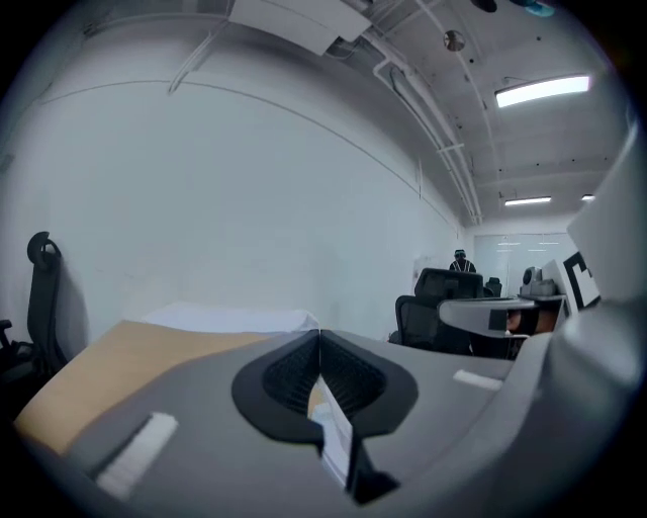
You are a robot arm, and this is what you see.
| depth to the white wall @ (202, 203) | 585 mm |
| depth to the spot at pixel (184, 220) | 544 mm |
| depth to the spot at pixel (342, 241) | 1035 mm |
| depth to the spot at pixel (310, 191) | 894 mm |
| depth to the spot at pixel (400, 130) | 1573 mm |
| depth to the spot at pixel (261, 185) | 734 mm |
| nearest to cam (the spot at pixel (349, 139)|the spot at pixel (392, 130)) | the spot at pixel (349, 139) |
